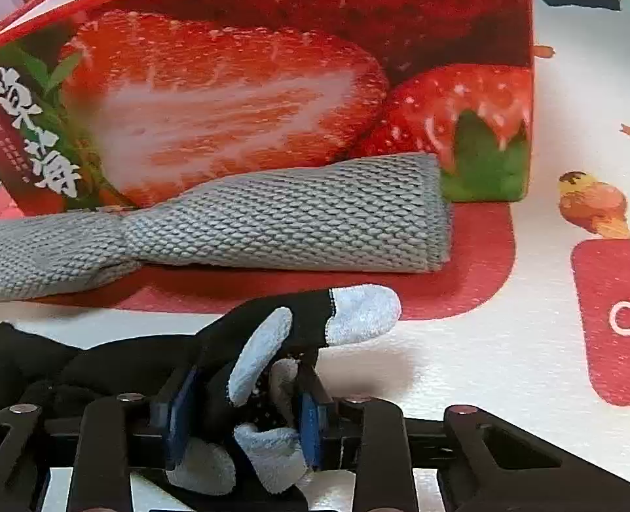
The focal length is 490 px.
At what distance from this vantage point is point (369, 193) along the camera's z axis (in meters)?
0.19

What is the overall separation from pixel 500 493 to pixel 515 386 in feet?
0.35

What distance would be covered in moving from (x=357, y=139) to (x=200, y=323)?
108 millimetres

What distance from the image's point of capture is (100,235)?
0.23 m

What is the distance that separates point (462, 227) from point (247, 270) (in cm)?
10.3

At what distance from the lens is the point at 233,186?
8.61 inches

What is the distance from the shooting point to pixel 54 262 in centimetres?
22.7

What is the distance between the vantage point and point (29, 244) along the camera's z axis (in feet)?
0.77

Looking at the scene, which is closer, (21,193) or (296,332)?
(296,332)

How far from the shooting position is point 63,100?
0.710 ft

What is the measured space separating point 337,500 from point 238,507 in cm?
3.0

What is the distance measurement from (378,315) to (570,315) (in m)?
0.09

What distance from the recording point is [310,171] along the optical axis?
210 mm

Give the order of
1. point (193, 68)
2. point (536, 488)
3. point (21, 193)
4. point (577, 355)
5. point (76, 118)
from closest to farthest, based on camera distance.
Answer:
point (536, 488) < point (577, 355) < point (193, 68) < point (76, 118) < point (21, 193)

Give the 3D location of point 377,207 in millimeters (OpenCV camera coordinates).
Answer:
(24, -19, 189)

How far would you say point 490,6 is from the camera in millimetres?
155

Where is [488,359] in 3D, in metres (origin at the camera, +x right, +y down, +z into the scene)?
(0.065, 0.038, 0.172)

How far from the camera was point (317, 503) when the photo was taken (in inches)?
5.26

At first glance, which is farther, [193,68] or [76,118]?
[76,118]

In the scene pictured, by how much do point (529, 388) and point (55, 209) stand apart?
0.28 meters

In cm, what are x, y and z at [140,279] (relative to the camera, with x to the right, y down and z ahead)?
(-9.1, 1.2, 24.4)

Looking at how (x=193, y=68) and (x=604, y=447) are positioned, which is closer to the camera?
(x=604, y=447)

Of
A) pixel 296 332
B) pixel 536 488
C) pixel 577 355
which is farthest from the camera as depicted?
pixel 577 355
